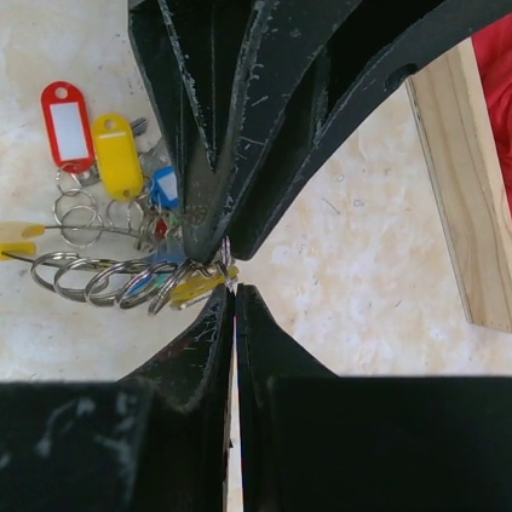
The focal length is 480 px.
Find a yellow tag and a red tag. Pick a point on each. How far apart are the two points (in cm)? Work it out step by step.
Yellow tag: pixel (114, 149), depth ≈ 25.8 cm
Red tag: pixel (65, 116), depth ≈ 25.2 cm
Offset in the image plane ≈ 2.9 cm
Depth offset = 25.8 − 25.2 = 0.6 cm
Straight-line distance = √(offset in the image plane² + depth offset²) = √(2.9² + 0.6²) = 3.0 cm
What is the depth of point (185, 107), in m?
0.143
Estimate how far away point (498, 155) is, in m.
0.369
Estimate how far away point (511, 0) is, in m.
0.093
